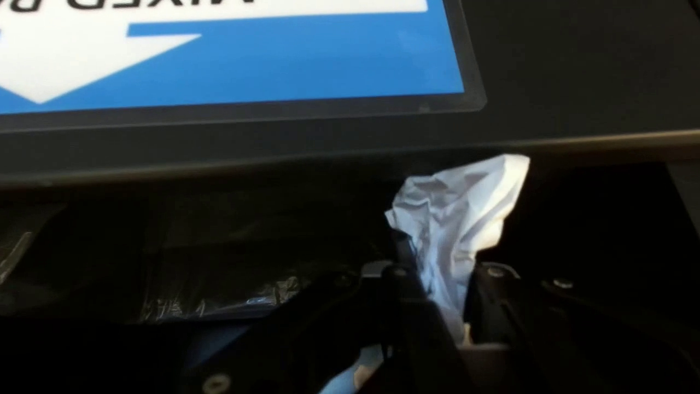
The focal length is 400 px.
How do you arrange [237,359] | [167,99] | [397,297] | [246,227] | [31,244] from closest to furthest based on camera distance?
1. [237,359]
2. [397,297]
3. [167,99]
4. [31,244]
5. [246,227]

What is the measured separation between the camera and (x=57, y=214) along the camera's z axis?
0.314m

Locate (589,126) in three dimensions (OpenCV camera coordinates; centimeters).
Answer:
(7.7, -2.4, 13.0)

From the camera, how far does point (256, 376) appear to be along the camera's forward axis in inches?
3.30

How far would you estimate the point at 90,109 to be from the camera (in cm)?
12.8

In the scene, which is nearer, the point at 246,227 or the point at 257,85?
the point at 257,85

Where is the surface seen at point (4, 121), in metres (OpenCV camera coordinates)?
(-0.109, -0.024, 0.126)

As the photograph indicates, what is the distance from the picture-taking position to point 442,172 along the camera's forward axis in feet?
0.442

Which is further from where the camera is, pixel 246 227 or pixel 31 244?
pixel 246 227

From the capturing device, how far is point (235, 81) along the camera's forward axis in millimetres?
133

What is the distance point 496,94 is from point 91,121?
5.14 inches

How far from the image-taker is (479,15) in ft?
0.485

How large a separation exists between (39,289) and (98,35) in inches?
10.85

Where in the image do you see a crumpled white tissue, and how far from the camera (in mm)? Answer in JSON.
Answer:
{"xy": [462, 208], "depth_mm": 132}

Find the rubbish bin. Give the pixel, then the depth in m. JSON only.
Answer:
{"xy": [262, 144], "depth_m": 0.124}

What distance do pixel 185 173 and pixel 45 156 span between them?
0.042m

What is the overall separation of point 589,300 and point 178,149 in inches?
5.04

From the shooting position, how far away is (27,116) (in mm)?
126

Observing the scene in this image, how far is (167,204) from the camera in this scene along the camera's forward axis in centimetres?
50.1
